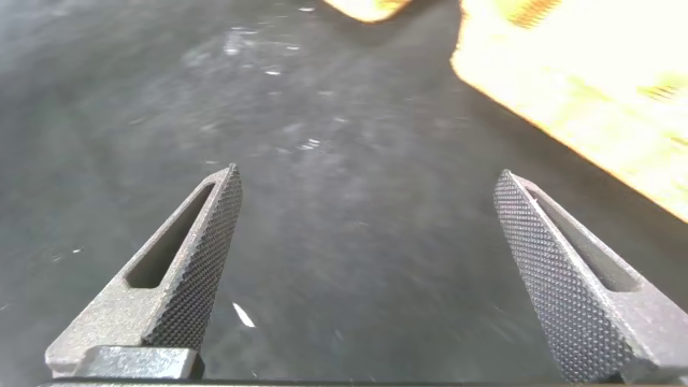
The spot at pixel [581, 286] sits 9 centimetres from the camera.
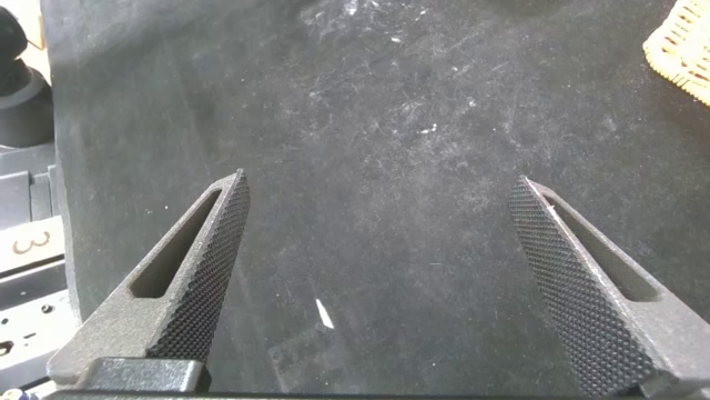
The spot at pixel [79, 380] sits 7 centimetres from the camera.
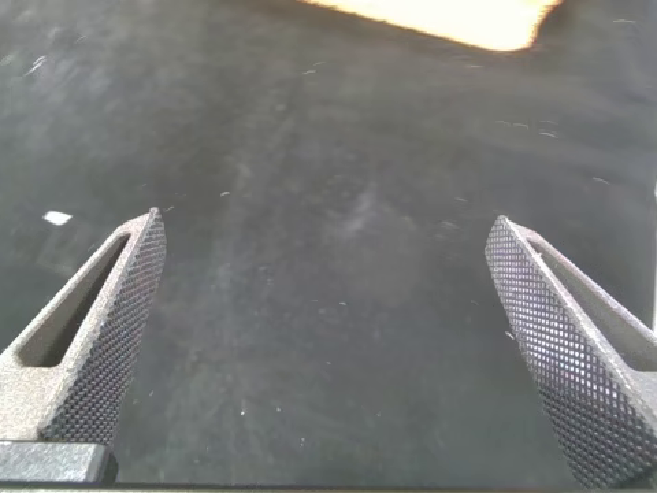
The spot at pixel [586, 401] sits 9 centimetres from the camera.
